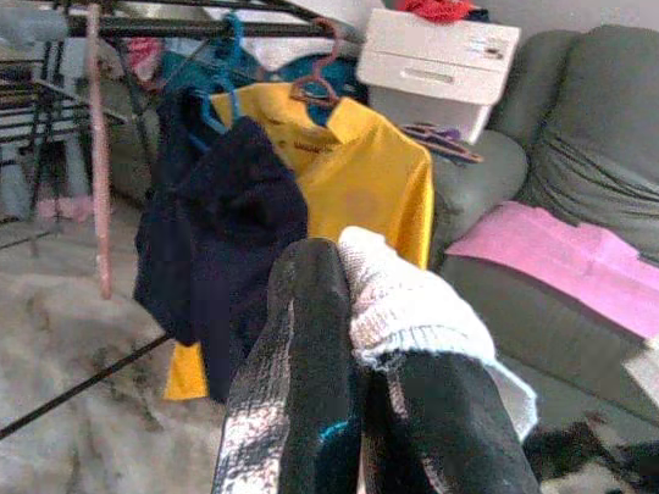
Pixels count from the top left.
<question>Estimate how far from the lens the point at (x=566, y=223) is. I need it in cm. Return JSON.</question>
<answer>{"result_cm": 117.8}</answer>
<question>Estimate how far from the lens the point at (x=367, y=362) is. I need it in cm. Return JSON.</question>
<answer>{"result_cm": 6.6}</answer>
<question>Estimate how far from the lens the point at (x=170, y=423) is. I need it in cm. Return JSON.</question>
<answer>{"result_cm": 104.5}</answer>
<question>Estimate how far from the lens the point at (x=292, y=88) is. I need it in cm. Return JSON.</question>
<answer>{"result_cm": 80.5}</answer>
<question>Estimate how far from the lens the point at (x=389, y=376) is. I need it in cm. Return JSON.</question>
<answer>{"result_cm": 6.3}</answer>
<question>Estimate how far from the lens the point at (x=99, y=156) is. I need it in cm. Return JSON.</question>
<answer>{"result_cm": 49.4}</answer>
